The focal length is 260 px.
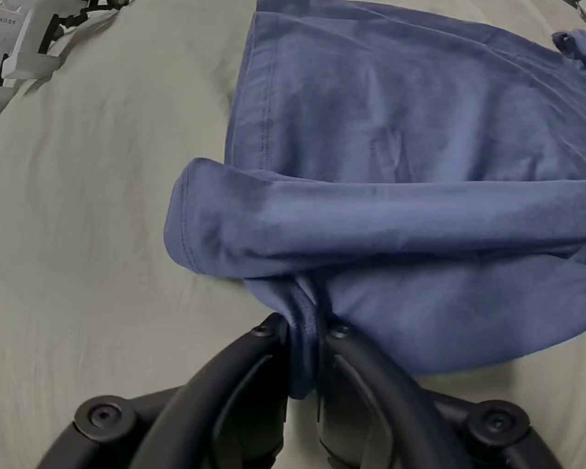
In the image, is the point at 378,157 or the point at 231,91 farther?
the point at 231,91

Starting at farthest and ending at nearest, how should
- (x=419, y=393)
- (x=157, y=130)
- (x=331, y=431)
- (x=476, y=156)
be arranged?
1. (x=157, y=130)
2. (x=476, y=156)
3. (x=331, y=431)
4. (x=419, y=393)

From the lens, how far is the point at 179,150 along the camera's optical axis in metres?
0.145

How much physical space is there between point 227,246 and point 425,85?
16.7cm

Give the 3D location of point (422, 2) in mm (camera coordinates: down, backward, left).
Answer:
(-265, -195, -150)

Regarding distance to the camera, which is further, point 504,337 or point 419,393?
point 504,337

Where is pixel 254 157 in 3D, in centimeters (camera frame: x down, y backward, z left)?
(-4.2, -13.7, 2.1)

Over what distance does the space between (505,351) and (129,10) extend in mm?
538

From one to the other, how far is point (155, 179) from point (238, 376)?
4.79 inches

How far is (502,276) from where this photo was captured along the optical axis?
11.2cm

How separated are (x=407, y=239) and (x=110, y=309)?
0.156 m

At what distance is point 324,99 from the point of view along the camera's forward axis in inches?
5.77

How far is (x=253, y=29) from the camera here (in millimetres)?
170

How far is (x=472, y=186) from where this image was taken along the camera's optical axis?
0.354ft

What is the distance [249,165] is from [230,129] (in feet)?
0.099

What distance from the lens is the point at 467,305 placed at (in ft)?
0.359

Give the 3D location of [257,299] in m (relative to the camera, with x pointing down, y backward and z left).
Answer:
(0.030, -0.120, 0.017)

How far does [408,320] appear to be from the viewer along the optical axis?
111mm

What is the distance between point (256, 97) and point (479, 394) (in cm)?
22.1

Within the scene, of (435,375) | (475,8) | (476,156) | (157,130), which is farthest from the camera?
(475,8)

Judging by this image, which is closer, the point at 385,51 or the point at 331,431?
the point at 331,431

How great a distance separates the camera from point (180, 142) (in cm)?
14.7

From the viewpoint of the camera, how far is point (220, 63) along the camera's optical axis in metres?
0.167
